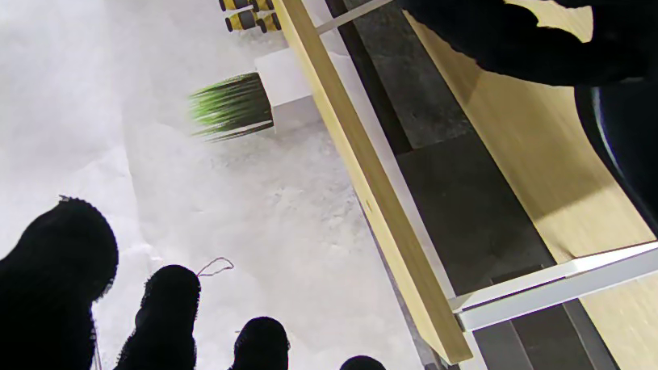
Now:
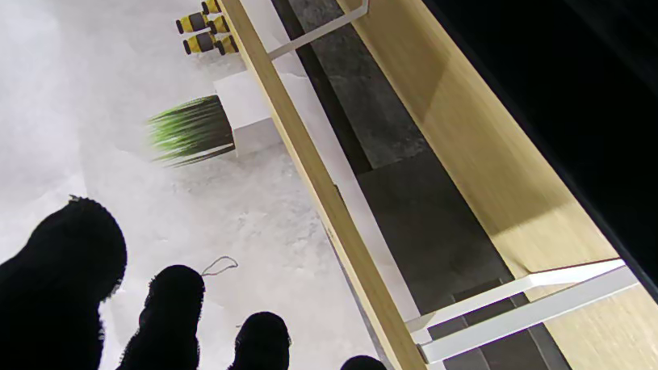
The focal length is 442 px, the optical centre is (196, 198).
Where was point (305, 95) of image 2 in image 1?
[348, 74]
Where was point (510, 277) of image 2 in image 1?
[552, 262]
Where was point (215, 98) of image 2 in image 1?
[255, 75]
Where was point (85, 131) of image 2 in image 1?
[128, 106]
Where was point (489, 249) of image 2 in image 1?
[531, 233]
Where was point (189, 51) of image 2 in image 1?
[231, 28]
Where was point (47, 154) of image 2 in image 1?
[90, 127]
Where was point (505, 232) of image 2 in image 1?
[550, 215]
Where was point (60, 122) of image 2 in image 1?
[104, 96]
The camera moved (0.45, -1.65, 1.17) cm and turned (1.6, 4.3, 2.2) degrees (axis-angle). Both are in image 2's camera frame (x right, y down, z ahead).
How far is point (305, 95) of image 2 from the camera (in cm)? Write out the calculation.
In image 1: (348, 74)
Lens distortion: small
Without the rotation = (348, 74) rotated by (-1.6, -4.3, -2.2) degrees = (306, 85)
Disparity in y = 85 − 95 = -10 px
Pixels from centre = 85 − 198 = -113 px
Depth = (focal length × move down − pixels from centre × move ahead) ÷ disparity = (442 × (-1.65) − (-113) × 1.17) ÷ (-10) = (-729.3 − (-132.21)) ÷ (-10) = -597.09 ÷ (-10) = 59.7 cm
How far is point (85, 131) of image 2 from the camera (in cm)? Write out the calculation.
In image 1: (128, 106)
Lens distortion: small
Without the rotation = (128, 106) rotated by (-1.6, -4.3, -2.2) degrees = (91, 121)
Disparity in y = 121 − 131 = -10 px
Pixels from centre = 121 − 198 = -77 px
Depth = (focal length × move down − pixels from centre × move ahead) ÷ disparity = (442 × (-1.65) − (-77) × 1.17) ÷ (-10) = (-729.3 − (-90.09)) ÷ (-10) = -639.21 ÷ (-10) = 63.9 cm
